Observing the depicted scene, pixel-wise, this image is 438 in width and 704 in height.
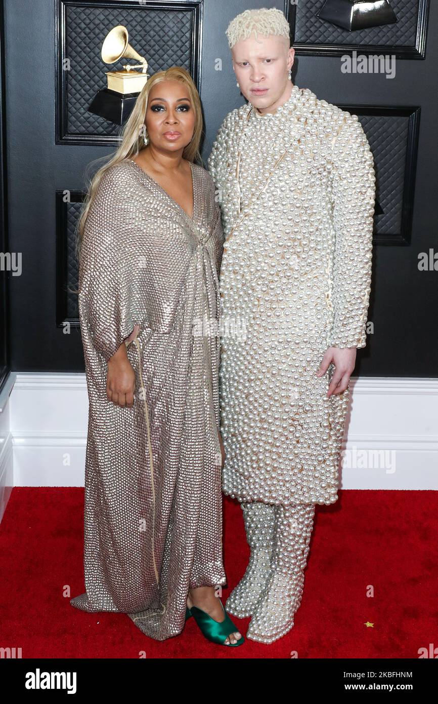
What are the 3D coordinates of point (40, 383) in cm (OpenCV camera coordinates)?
(-74, 13, 320)

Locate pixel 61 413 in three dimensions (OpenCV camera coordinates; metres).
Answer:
(-0.66, 0.26, 3.24)

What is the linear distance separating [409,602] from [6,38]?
96.7 inches

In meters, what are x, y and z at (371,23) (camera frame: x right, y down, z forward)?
(0.57, -1.23, 2.90)

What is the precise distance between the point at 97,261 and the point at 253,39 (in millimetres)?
717

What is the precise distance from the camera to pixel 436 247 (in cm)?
318

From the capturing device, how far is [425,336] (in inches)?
129

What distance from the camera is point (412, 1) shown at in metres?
2.91

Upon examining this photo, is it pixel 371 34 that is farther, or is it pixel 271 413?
pixel 371 34

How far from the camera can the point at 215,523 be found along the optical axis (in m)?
2.37

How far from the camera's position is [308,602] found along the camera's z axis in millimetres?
2596

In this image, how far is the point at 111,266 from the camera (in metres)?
2.09

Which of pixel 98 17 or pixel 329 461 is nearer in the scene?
pixel 329 461

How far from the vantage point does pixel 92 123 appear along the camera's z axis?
2938mm

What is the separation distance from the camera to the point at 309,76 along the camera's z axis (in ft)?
9.71

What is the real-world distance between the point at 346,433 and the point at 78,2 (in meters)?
1.99

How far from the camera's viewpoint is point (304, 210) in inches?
85.0

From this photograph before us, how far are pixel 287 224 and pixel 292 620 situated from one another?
1.24 meters

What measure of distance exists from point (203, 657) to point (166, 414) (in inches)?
29.0

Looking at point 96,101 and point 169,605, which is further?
point 96,101

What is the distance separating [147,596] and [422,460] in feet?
4.88
